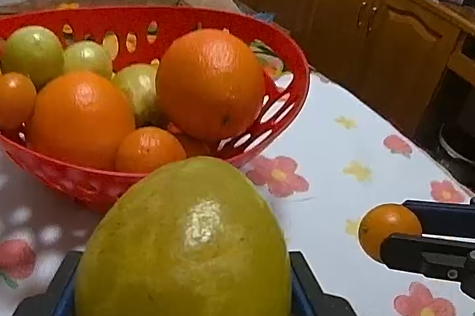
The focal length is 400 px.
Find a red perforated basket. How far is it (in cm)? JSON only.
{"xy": [141, 33], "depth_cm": 36.2}
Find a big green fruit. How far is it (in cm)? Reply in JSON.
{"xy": [32, 51], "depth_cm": 25.6}
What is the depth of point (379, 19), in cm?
136.2
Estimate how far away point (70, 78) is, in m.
0.258
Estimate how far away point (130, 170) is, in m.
0.234
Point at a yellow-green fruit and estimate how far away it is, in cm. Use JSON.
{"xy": [181, 283], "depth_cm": 8.5}
